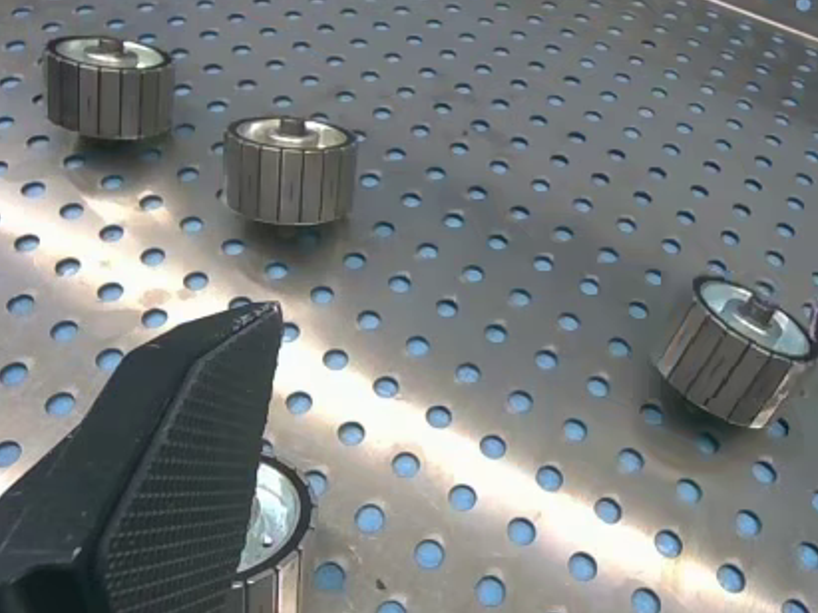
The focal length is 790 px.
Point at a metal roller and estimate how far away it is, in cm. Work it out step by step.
Pixel: (285, 164)
Endpoints: (223, 170), (355, 170)
Apparent span = 355 − 223 = 132 px
True span ≈ 3.8 cm
Depth = focal length × true span ÷ apparent span = 790 × 3.8 ÷ 132 = 22.7 cm
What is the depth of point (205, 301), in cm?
22.6
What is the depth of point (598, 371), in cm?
22.9
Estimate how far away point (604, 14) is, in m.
0.381
